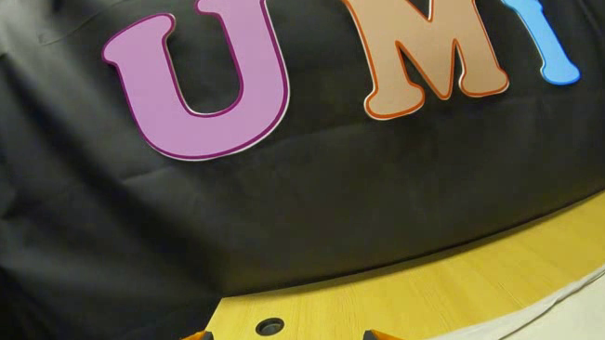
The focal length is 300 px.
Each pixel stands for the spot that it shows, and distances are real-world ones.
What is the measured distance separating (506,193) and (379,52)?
0.398 metres

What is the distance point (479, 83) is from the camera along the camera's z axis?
46.2 cm

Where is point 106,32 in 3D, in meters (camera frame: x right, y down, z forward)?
(-0.332, -0.290, 0.387)

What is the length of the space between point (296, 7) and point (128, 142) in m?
0.367

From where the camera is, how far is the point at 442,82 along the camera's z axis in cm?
45.3

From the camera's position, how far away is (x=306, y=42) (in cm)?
42.3

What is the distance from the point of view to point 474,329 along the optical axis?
0.980 feet

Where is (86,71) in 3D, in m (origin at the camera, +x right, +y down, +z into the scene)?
(-0.369, -0.215, 0.396)

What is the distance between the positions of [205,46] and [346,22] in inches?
8.72

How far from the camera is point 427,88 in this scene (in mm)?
453

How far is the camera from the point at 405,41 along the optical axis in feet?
1.422

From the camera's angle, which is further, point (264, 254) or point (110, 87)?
point (264, 254)

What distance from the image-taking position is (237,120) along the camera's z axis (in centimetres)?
43.9

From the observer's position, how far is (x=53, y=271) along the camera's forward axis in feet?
1.345

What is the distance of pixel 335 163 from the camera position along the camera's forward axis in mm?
471

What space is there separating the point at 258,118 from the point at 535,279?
1.813ft

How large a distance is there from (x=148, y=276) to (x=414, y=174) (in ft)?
1.779

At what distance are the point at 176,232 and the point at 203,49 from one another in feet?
1.173

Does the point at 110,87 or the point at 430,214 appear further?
the point at 430,214

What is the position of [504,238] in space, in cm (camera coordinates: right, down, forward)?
(44.8, 15.2, 53.1)
